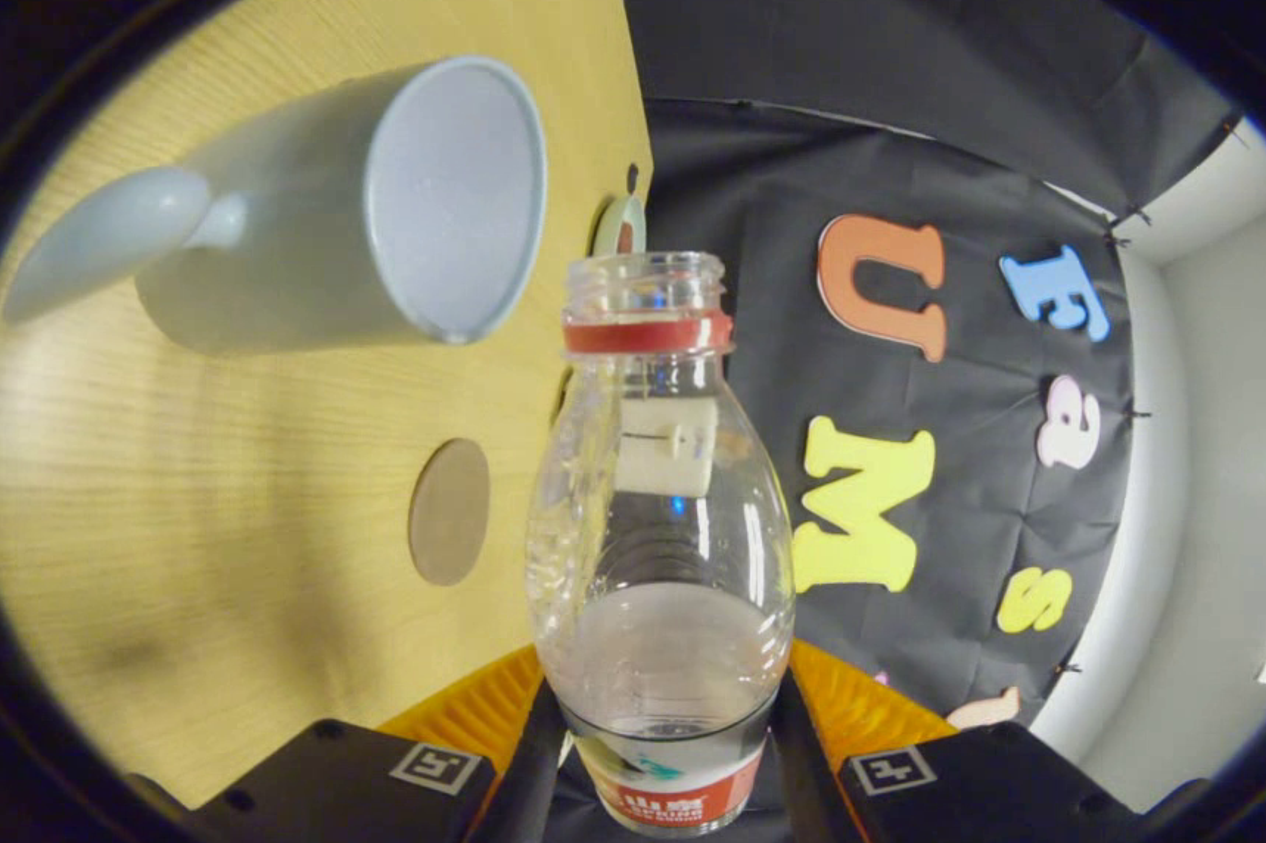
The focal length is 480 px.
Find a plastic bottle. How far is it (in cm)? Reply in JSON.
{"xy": [662, 556], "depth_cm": 8.9}
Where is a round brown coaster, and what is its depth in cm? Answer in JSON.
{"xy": [450, 512], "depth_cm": 32.0}
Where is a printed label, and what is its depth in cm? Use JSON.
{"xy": [677, 803], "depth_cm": 10.3}
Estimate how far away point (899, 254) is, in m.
0.83
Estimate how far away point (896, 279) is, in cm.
83.6
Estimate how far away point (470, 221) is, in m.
0.09
